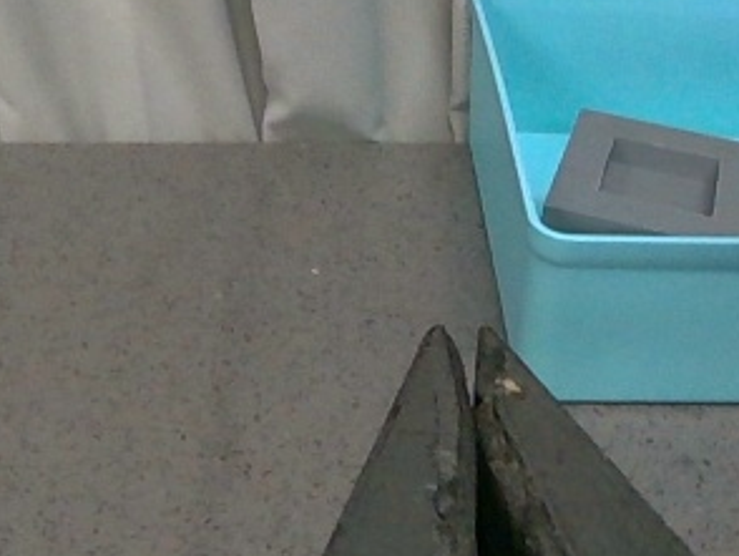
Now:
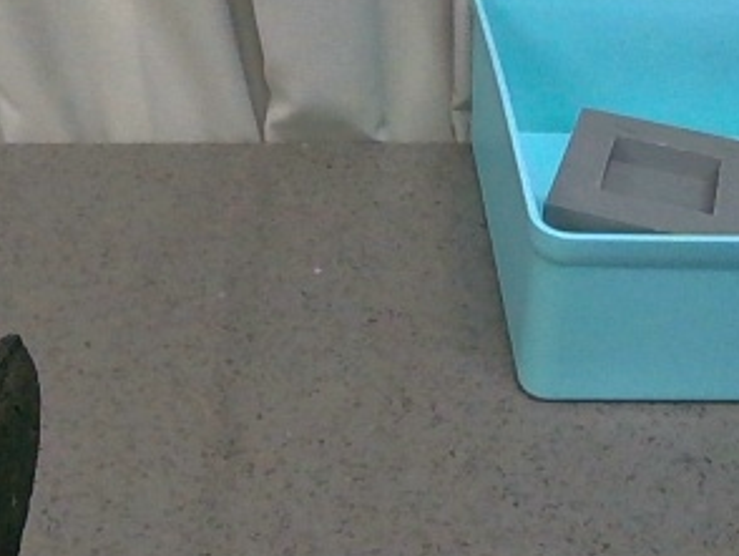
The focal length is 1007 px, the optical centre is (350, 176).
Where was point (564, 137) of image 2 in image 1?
[563, 137]
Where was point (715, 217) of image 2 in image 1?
[713, 219]
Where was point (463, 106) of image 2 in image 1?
[461, 107]
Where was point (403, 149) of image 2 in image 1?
[401, 149]
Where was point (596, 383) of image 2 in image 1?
[595, 385]
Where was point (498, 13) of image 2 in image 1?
[497, 14]
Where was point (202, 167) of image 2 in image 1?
[199, 167]
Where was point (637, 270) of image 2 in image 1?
[635, 271]
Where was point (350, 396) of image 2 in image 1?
[347, 397]
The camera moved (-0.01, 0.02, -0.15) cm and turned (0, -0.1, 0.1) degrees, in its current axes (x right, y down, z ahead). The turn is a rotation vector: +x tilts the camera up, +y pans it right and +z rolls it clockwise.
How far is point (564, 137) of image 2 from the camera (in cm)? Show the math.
In image 1: (563, 137)
Lens distortion: small
Corrected for the turn = (563, 137) rotated by (0, 0.1, -0.1) degrees = (565, 137)
Parallax in x = 565 - 564 = 1 px, too small to triangulate
Estimated depth ≈ 63.4 cm
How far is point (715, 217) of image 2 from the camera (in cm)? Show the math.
In image 1: (713, 219)
Lens distortion: small
Corrected for the turn = (713, 219) rotated by (0, 0.1, -0.1) degrees = (715, 218)
Parallax in y = 218 - 217 = 1 px, too small to triangulate
Estimated depth ≈ 43.3 cm
